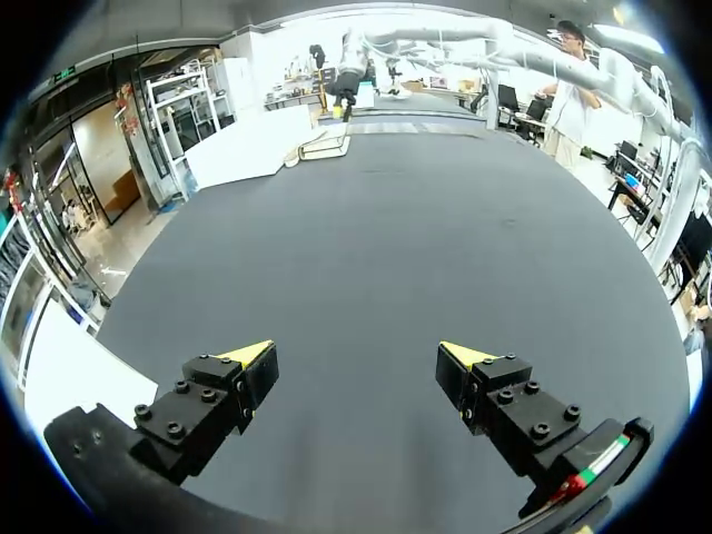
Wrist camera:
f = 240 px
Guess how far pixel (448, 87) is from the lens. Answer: ~347.9 centimetres
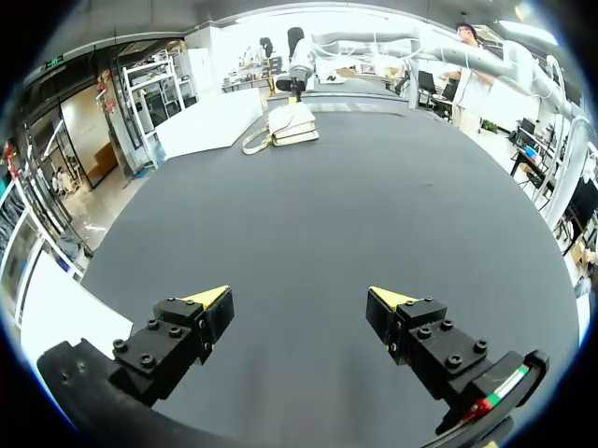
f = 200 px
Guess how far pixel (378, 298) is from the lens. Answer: ~9.1 centimetres
